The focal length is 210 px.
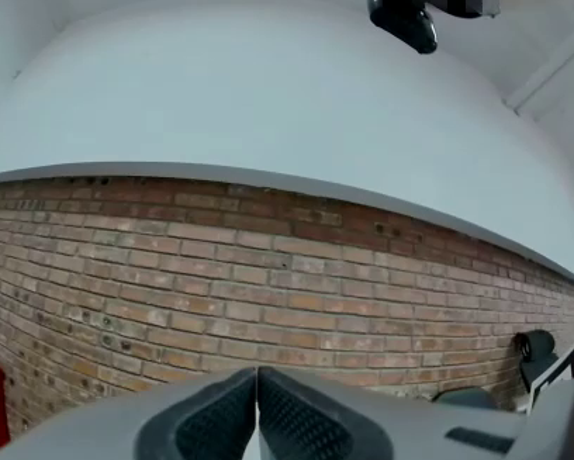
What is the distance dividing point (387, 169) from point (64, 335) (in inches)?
48.95

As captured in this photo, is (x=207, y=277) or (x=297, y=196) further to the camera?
(x=297, y=196)

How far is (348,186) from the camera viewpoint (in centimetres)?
63.4

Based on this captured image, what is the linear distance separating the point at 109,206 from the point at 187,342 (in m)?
0.571

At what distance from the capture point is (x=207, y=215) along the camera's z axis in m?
0.669

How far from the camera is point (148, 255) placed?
0.591 meters

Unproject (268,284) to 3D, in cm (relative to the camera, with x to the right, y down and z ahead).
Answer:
(-5.6, 16.7, 62.8)

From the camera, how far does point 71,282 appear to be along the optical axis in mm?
501

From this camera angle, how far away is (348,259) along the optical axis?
0.703 metres

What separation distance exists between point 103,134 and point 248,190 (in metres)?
0.559

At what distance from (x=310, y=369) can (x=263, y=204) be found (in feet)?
1.807

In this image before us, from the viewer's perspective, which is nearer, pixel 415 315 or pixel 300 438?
pixel 300 438

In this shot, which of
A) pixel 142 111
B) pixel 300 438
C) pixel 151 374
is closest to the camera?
pixel 300 438

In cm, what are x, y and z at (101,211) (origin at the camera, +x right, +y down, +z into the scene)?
(-66.5, -9.3, 60.9)

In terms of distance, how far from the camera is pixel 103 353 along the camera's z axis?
0.450 meters

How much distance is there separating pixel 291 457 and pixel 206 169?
0.652 meters

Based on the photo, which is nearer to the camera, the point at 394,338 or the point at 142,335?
the point at 142,335

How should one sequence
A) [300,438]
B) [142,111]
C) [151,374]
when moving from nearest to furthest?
[300,438] → [151,374] → [142,111]

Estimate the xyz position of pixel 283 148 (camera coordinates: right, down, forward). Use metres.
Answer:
(-0.007, -0.245, 0.632)

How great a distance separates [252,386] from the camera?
3.42 inches

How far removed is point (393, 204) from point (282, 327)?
53.4 centimetres

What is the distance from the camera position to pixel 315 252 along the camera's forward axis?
0.691m

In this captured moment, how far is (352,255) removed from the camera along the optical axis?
71.1 cm
